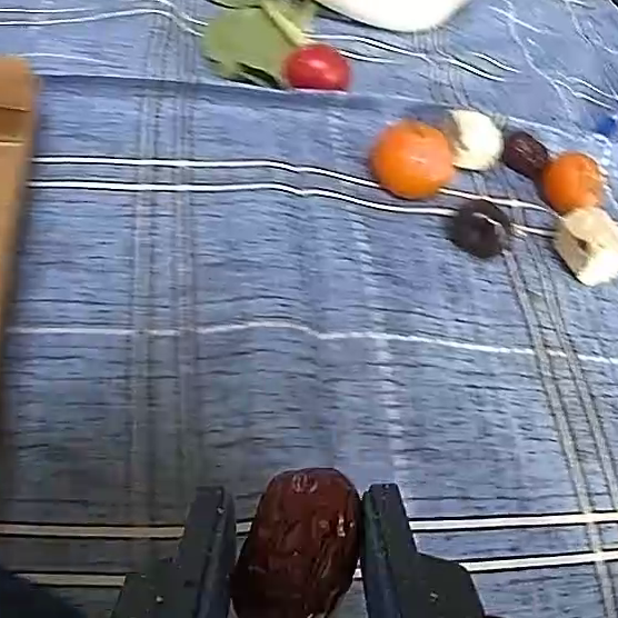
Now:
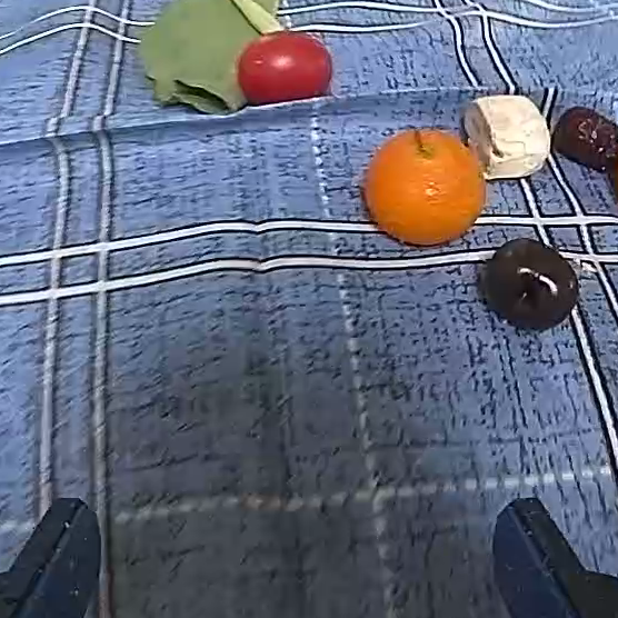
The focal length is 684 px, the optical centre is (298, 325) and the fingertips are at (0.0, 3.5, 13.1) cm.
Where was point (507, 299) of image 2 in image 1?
[466, 235]
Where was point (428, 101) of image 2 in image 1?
[416, 110]
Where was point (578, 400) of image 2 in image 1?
[511, 307]
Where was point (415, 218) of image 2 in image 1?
[408, 176]
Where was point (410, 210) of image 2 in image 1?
[406, 171]
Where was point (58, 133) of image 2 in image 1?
[155, 78]
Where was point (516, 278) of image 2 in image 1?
[474, 220]
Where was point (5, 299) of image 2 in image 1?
[105, 185]
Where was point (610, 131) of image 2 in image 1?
[539, 149]
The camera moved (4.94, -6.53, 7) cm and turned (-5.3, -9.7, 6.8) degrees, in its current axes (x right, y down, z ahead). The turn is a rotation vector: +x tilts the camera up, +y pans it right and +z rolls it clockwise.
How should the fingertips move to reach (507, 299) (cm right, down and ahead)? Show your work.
Same point in image 1: (466, 235)
Lens distortion: small
Without the rotation = (466, 235) rotated by (5.3, 9.7, -6.8) degrees = (583, 134)
Disparity in y = 134 − 299 = -165 px
Pixels from centre = 134 − 325 = -191 px
Depth = (focal length × move down − pixels from centre × move ahead) ÷ disparity = (684 × (-6.53) − (-191) × 7) ÷ (-165) = (-4466.52 − (-1337)) ÷ (-165) = -3129.52 ÷ (-165) = 19.0 cm
Right of the camera ≈ 6.0 cm
Down from the camera ≈ -0.8 cm
Offset = (right, down, depth) − fingertips = (6.0, -0.8, 19.0) − (0.0, 3.5, 13.1) = (6.0, -4.3, 5.9) cm
Between the fingers? no
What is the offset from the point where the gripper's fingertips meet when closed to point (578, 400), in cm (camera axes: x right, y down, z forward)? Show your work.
Same point in image 1: (511, 307)
Lens distortion: noticeable, but triangulation still works here
Without the rotation = (511, 307) rotated by (5.3, 9.7, -6.8) degrees = (641, 205)
Disparity in y = 205 − 400 = -195 px
Pixels from centre = 205 − 325 = -120 px
Depth = (focal length × move down − pixels from centre × move ahead) ÷ disparity = (684 × (-6.53) − (-120) × 7) ÷ (-195) = (-4466.52 − (-840)) ÷ (-195) = -3626.52 ÷ (-195) = 18.6 cm
Right of the camera ≈ 8.1 cm
Down from the camera ≈ 2.2 cm
Offset = (right, down, depth) − fingertips = (8.1, 2.2, 18.6) − (0.0, 3.5, 13.1) = (8.1, -1.3, 5.5) cm
Between the fingers? no
